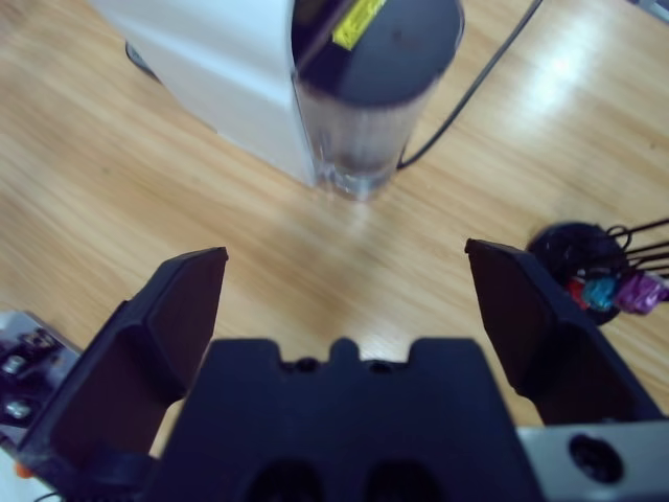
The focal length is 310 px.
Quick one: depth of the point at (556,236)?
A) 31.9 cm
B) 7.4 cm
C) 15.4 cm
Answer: A)
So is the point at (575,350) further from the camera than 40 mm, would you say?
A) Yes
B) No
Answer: A)
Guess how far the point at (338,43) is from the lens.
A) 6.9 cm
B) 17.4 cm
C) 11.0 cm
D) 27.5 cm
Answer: B)
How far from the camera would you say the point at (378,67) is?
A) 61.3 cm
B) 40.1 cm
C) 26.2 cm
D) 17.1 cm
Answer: D)
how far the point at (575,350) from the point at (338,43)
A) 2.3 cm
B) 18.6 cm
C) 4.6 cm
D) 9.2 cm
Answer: B)
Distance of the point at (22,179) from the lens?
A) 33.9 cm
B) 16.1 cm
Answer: A)
